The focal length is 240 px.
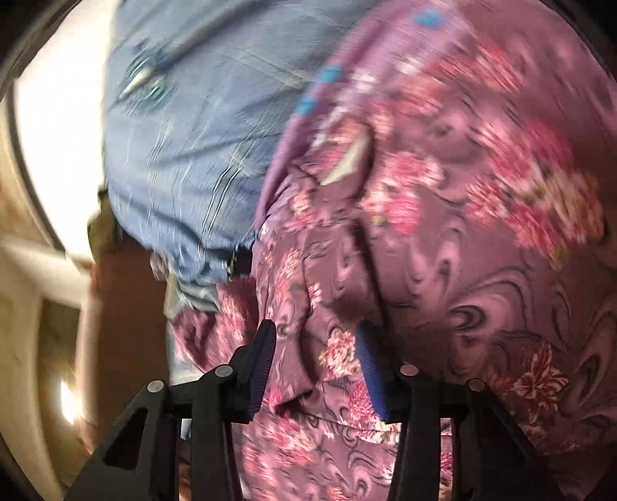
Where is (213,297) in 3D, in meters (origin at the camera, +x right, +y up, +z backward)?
(-0.207, -0.074, -0.466)

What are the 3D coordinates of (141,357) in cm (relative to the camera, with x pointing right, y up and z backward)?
(-58.4, -32.5, -60.5)

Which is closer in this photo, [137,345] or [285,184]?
[285,184]

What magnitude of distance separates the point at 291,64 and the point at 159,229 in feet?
1.531

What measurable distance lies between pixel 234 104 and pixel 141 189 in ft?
1.054

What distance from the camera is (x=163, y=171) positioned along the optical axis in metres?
0.344

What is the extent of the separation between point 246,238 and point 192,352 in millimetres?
230

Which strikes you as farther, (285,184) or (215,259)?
(215,259)

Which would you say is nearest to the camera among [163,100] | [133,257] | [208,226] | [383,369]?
[383,369]

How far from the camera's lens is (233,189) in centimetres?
33.7

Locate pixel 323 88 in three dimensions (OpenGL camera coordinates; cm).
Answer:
(1.1, 16.4, -17.9)

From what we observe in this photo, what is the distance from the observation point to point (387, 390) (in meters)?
0.064

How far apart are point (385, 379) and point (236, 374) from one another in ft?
0.170

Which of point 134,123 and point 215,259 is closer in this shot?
point 134,123

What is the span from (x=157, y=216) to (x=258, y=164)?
0.318m

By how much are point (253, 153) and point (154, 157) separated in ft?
0.703

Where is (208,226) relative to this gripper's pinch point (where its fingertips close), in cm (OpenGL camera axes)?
(-19.9, 10.6, -28.8)

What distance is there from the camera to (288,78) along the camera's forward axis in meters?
0.194

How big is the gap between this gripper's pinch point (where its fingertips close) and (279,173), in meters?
0.202

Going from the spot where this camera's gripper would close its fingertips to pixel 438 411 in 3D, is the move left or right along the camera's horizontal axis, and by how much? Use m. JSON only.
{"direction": "right", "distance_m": 0.034}

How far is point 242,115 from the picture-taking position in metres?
0.240

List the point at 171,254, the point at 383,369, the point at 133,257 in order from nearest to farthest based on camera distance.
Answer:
the point at 383,369, the point at 171,254, the point at 133,257

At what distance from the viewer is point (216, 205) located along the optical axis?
37.2cm

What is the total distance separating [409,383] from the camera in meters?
0.063

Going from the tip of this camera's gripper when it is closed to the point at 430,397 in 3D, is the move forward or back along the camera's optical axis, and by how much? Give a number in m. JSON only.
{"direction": "back", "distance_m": 0.074}

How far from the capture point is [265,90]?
0.689 ft

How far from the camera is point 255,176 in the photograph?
12.16 inches
